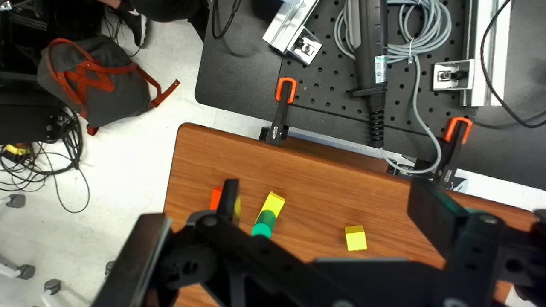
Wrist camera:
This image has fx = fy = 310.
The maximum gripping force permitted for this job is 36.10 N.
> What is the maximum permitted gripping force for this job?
36.10 N
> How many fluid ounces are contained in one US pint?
One US pint contains 16 US fluid ounces.
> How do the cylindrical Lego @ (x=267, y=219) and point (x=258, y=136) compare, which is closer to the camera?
cylindrical Lego @ (x=267, y=219)
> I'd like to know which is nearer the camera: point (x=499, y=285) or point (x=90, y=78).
point (x=499, y=285)
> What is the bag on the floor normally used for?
It is normally used for carrying personal belongings.
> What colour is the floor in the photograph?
Off-white
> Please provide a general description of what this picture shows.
The picture shows a wooden work surface with several small coloured blocks on it, beside a dark table with clamps and a coiled cable, with a bag on the pale floor and dark gripper parts in the foreground.
